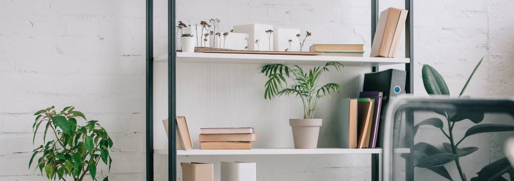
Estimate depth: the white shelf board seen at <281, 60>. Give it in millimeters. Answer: About 2925 mm from the camera.
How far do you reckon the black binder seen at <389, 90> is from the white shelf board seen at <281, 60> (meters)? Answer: The distance is about 0.455 m.
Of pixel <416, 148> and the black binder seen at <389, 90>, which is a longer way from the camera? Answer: The more distant is the black binder seen at <389, 90>.
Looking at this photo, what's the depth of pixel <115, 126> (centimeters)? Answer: About 300.9 cm.
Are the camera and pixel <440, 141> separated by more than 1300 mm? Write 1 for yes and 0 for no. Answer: 1
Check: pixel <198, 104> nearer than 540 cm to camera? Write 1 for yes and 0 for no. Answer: 1
